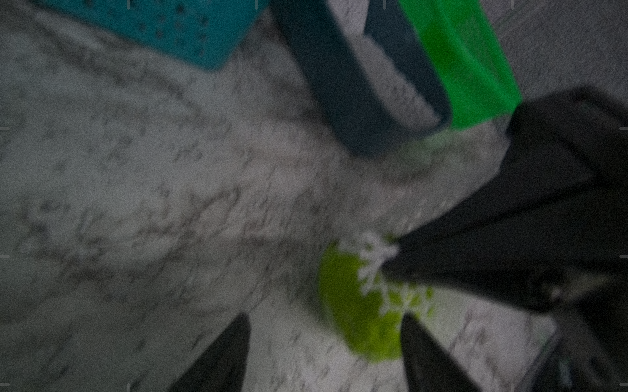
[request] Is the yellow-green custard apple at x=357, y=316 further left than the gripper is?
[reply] no
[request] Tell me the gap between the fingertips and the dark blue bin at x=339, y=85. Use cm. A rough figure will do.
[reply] about 17cm
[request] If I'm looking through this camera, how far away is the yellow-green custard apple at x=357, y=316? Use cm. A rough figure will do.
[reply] about 11cm
